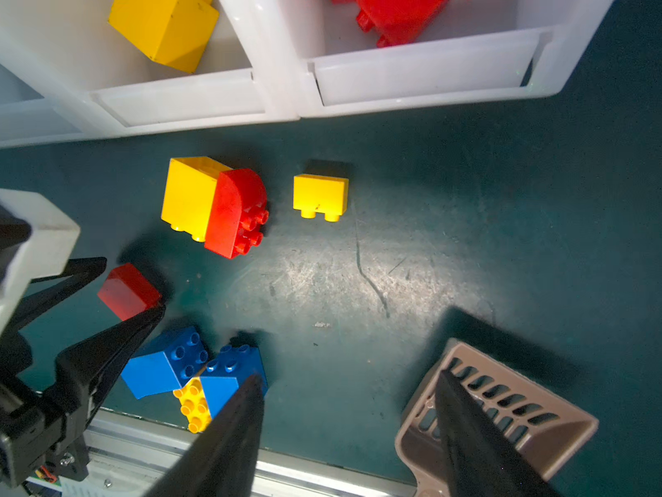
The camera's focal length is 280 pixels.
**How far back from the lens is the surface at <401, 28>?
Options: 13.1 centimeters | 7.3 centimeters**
13.1 centimeters

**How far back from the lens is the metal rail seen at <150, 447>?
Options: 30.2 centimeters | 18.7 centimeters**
30.2 centimeters

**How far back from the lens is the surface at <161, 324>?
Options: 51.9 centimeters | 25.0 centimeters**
25.0 centimeters

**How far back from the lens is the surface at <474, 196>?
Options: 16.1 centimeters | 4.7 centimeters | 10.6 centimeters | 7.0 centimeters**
16.1 centimeters

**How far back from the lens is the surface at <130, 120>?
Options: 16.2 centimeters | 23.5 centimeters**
16.2 centimeters

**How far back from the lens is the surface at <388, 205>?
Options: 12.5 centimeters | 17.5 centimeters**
17.5 centimeters

